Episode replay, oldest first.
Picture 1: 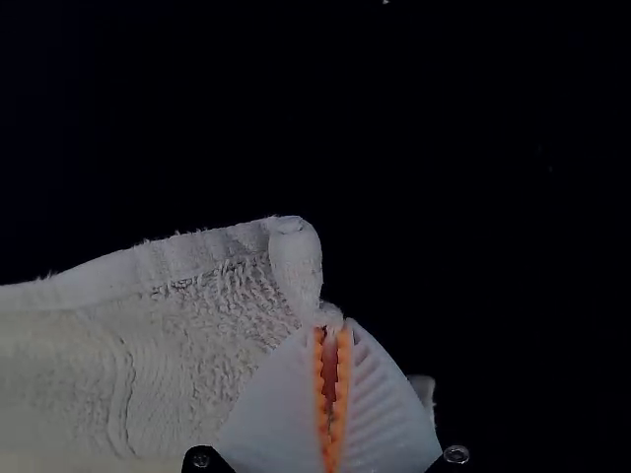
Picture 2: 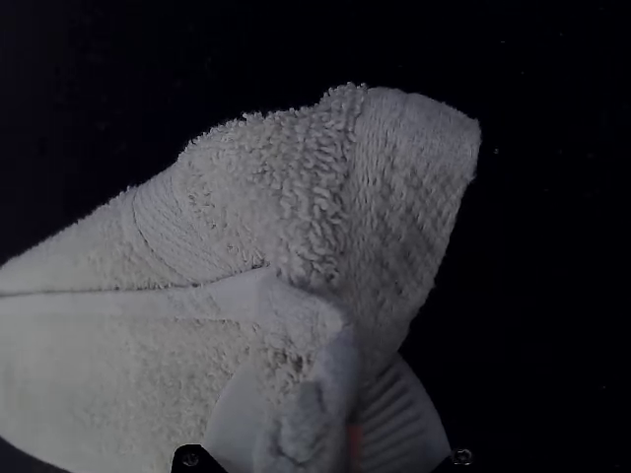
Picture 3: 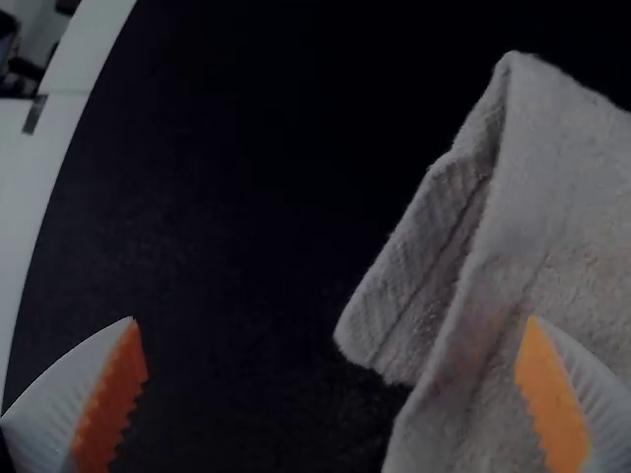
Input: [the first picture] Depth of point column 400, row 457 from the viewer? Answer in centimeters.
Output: ~8.5 centimetres
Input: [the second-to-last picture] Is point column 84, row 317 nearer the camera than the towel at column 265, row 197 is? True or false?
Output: False
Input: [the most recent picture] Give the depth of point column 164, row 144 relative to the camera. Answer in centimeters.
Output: ~31.5 centimetres
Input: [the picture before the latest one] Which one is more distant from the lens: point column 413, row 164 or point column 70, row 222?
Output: Point column 70, row 222
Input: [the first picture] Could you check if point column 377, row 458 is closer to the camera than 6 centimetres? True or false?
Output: False
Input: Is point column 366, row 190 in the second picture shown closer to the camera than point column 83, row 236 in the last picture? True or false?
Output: True
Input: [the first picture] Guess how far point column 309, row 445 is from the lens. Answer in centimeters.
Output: ~8.9 centimetres
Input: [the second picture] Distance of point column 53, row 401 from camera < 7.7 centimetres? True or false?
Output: False
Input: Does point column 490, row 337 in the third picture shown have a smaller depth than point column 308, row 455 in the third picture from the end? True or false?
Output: False
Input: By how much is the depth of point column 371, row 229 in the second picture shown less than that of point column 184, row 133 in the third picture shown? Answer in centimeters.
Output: 18.3 centimetres
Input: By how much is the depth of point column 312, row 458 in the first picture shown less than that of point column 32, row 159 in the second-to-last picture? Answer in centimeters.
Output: 14.6 centimetres
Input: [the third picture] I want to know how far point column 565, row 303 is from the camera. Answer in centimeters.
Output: ~11.2 centimetres
